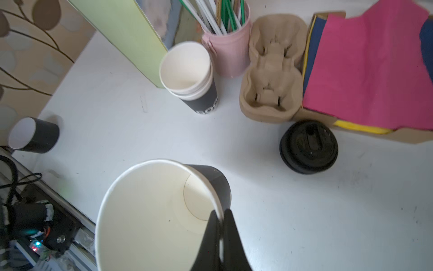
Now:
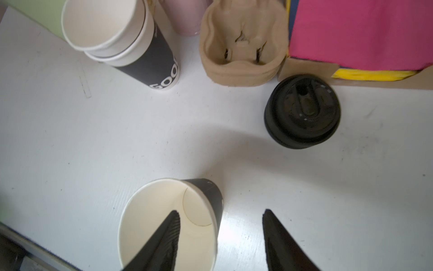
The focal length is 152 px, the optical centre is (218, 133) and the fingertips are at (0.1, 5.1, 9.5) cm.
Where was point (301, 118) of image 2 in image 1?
[308, 152]
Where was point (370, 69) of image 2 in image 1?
[360, 123]
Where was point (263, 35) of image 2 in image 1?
[284, 88]
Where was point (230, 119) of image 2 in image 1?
[253, 144]
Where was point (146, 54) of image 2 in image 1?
[204, 94]
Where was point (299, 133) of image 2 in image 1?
[306, 162]
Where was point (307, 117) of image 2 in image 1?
[312, 151]
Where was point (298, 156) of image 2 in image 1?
[304, 179]
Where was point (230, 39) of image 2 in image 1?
[259, 87]
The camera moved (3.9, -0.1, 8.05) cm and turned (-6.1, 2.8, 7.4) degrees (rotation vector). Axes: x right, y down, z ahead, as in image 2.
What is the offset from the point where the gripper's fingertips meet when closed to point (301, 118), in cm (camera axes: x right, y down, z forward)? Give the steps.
Match in image 1: (308, 152)
Lens distortion: small
Corrected for the turn = (308, 152) rotated by (6.1, -2.8, -7.4) degrees = (299, 125)
Shift in y = 125 - 118 = 7 px, too small to triangulate
Estimated depth: about 18.9 cm
Right of the camera: about 10.3 cm
Down from the camera: about -1.7 cm
From the fingertips = (right, down, depth) - fingertips = (10.3, -1.7, 18.9) - (0.1, 5.1, 9.5) = (10.2, -6.8, 9.4) cm
Would closing now pinch that exact spot? no
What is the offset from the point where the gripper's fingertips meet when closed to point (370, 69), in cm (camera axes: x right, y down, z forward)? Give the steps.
Match in image 1: (360, 123)
Lens distortion: small
Corrected for the turn = (360, 123) rotated by (6.1, -2.8, -7.4) degrees = (346, 90)
Shift in x = 346 - 370 = -24 px
Pixels from centre = 346 - 218 = 128 px
Depth = (focal length * move right - pixels from centre * move ahead) / shift = (152 * 3.9 - 128 * 8.05) / (-24) = (592.8 - 1030.4) / (-24) = -437.6 / (-24) = 18.2 cm
Right of the camera: about 18.3 cm
Down from the camera: about -7.2 cm
From the fingertips = (right, down, depth) - fingertips = (18.3, -7.2, 18.2) - (0.1, 5.1, 9.5) = (18.2, -12.3, 8.7) cm
Would closing now pinch that exact spot? no
